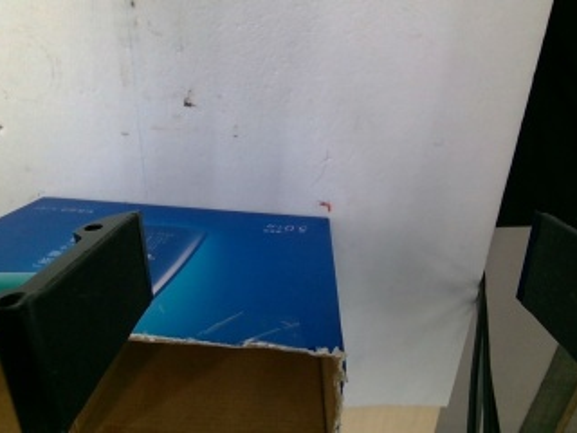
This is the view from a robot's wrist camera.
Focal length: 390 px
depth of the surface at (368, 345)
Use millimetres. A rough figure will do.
~381 millimetres

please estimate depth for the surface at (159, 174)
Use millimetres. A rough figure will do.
~323 millimetres

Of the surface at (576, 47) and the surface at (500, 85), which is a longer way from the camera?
The surface at (576, 47)

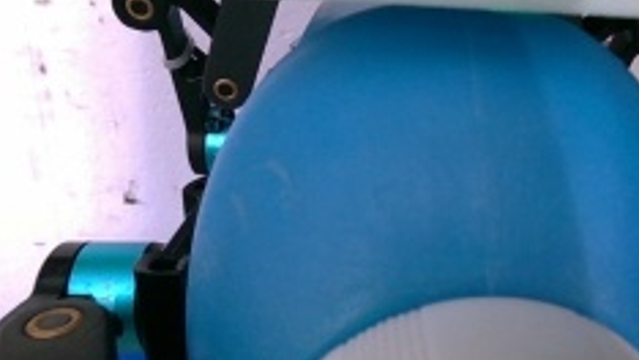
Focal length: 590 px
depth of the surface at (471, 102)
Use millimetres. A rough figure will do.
~76 millimetres

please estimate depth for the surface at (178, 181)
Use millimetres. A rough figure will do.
~311 millimetres

